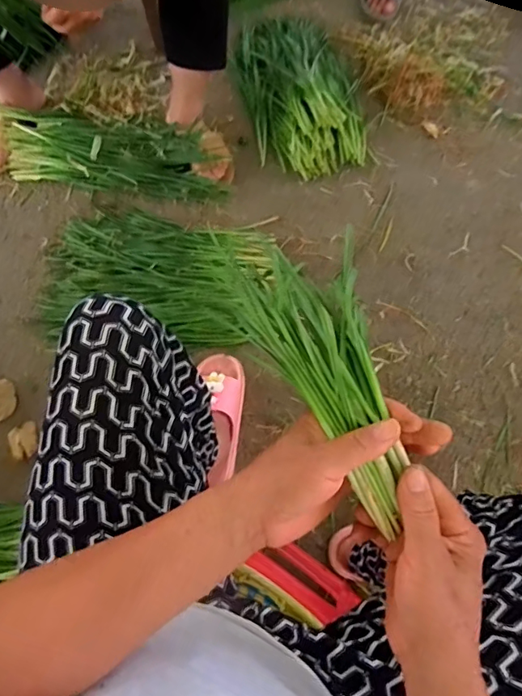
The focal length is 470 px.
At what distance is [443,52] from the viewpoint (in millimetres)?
1122

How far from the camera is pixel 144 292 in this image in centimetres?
89.7

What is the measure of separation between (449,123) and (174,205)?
651 mm

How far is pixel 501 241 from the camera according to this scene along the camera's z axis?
94.8 cm

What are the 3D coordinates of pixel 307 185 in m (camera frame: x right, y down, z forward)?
(0.100, -0.351, 1.009)

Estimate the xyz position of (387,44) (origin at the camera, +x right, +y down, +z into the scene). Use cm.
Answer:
(30.9, -74.1, 113.1)

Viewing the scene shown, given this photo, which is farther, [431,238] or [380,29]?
[380,29]

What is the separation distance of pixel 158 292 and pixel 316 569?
55.2 centimetres

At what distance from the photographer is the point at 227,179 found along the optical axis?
3.324 ft

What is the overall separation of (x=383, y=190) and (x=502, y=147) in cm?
30.0

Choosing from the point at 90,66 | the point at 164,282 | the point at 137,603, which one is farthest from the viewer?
the point at 90,66

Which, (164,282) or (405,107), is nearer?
(164,282)

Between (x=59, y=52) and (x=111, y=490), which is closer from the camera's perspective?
(x=111, y=490)

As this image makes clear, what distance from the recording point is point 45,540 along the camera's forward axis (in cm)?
39.1

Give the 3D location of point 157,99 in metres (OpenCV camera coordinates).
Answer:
(-0.247, -0.596, 1.114)

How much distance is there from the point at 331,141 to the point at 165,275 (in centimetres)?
45.5

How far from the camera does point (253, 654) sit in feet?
1.06

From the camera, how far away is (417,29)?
1.17 m

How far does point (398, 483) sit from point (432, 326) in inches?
25.13

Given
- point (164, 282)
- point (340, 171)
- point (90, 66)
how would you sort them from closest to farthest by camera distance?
point (164, 282)
point (340, 171)
point (90, 66)

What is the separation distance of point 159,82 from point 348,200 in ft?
1.85

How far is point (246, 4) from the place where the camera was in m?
1.23

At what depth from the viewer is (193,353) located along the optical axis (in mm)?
884
